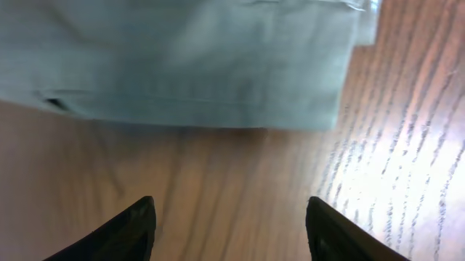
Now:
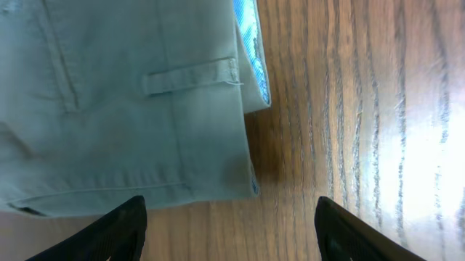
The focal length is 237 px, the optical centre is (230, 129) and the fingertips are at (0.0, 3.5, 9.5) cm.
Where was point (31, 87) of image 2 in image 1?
out of view
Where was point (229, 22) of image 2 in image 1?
out of view
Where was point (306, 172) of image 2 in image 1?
[376, 121]
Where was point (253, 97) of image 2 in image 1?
[365, 29]
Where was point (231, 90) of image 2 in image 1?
[349, 14]
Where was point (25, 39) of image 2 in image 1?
out of view
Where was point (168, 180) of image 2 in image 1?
[246, 99]
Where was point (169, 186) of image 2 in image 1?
[244, 104]
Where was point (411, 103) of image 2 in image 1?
out of view
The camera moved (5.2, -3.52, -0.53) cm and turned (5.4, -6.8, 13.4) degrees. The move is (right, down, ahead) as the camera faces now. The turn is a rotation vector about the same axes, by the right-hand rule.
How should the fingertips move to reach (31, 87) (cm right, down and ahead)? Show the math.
Match in image 1: out of view, so can't triangulate
Depth ≈ 14.7 cm
Right of the camera ≈ -12.5 cm
Down from the camera ≈ -2.7 cm
From the fingertips = (right, down, depth) - fingertips = (-12.5, -2.7, 14.7) - (0.0, 3.5, 9.5) = (-12.5, -6.2, 5.2) cm
Would the fingertips close on that exact spot? no
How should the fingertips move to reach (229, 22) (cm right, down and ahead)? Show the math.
Match in image 1: out of view, so can't triangulate
Depth ≈ 10.5 cm
Right of the camera = (x - centre x) × depth / focal length = (229 - 230) × 10.5 / 237 = 0.0 cm
Down from the camera = (y - centre y) × depth / focal length = (22 - 129) × 10.5 / 237 = -4.7 cm
From the fingertips = (right, down, depth) - fingertips = (0.0, -4.7, 10.5) - (0.0, 3.5, 9.5) = (0.0, -8.2, 1.0) cm
Would the fingertips close on that exact spot? no
